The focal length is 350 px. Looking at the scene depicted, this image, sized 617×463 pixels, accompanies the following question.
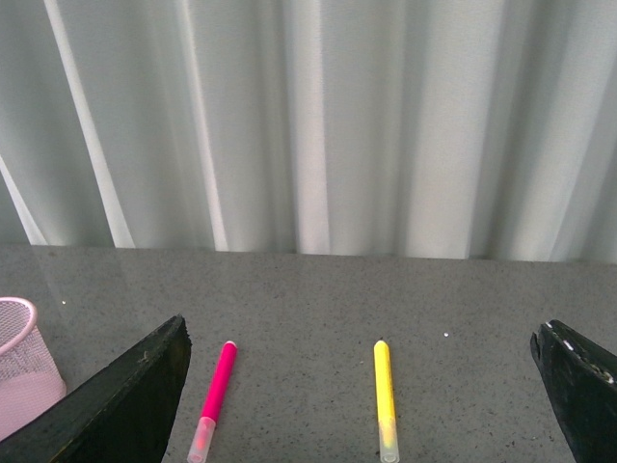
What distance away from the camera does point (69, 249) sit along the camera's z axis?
59.7 cm

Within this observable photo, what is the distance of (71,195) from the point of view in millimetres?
603

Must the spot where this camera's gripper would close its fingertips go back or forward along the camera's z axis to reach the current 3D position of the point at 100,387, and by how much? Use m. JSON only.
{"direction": "back", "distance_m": 0.030}

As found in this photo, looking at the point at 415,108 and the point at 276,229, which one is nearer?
the point at 415,108

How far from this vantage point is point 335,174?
52.3cm

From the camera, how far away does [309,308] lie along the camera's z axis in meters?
0.458

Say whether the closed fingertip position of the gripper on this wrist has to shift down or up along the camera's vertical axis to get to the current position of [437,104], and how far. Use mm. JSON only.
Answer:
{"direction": "up", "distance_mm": 199}

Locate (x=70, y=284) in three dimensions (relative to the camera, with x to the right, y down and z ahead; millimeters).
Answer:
(-355, 79, 519)

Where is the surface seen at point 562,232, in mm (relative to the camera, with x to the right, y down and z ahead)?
(401, 2, 522)

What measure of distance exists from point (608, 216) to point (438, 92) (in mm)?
361

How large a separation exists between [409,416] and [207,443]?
0.614ft

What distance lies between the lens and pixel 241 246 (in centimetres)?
59.6

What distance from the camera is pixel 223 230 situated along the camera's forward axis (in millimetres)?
580

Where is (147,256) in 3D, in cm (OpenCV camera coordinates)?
(-26.6, 4.1, 57.8)

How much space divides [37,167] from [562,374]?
711 millimetres

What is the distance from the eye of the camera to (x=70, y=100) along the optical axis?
0.538 meters

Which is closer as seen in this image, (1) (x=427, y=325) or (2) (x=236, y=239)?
(1) (x=427, y=325)

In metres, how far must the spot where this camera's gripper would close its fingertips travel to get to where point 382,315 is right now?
0.361

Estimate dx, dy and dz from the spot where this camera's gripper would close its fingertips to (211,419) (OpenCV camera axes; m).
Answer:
(-0.102, 0.151, 0.219)

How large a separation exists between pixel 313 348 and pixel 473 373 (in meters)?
0.177

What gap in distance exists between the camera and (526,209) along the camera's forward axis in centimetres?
52.6

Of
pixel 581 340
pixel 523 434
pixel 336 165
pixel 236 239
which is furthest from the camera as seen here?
pixel 236 239

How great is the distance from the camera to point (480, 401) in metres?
0.328

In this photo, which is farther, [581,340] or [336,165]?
[336,165]

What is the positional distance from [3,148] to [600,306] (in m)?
0.902

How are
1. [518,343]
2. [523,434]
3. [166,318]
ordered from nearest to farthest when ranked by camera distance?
1. [523,434]
2. [518,343]
3. [166,318]

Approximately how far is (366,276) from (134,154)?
1.329ft
